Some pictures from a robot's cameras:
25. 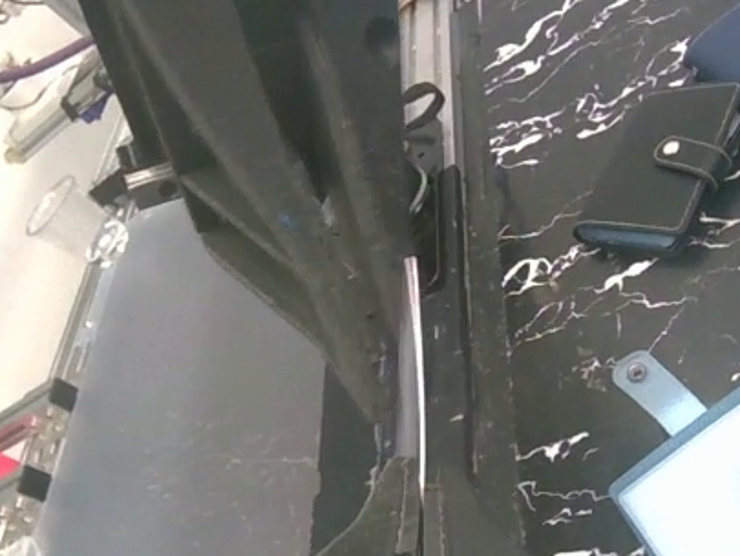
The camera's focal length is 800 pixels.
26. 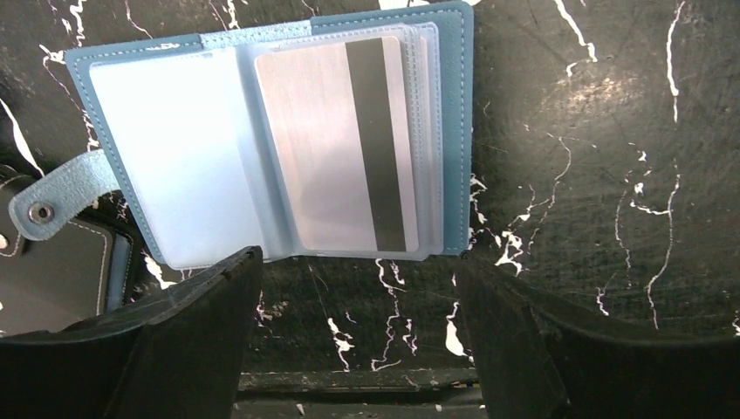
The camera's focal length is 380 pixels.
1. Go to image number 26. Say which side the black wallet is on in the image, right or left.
left
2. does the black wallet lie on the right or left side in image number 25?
right
